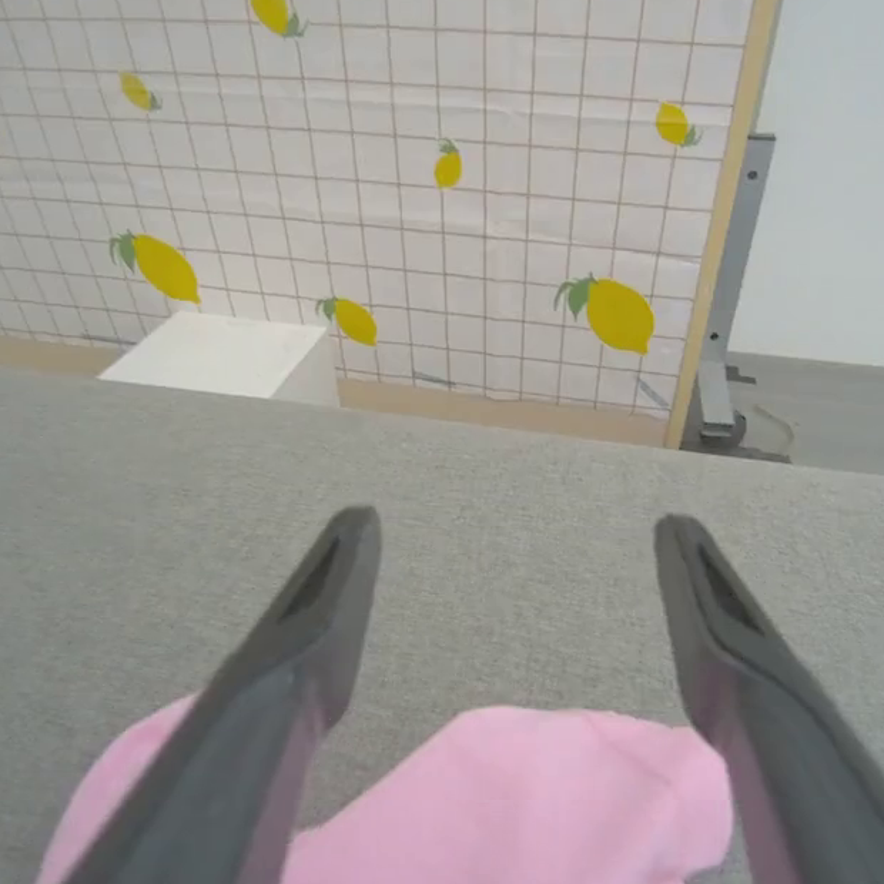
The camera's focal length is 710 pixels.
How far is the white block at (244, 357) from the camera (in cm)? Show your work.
Physical size: about 25.1 cm
Opposite edges: (137, 345), (333, 367)
Apparent size = sqrt((333 - 137)^2 + (367 - 345)^2) = 197 px
Distance from the camera = focal length * physical size / apparent size = 710 * 25.1 / 197 = 90.5 cm
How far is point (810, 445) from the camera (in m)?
1.08
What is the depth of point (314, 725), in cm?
8.1
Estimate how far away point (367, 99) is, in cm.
74.5
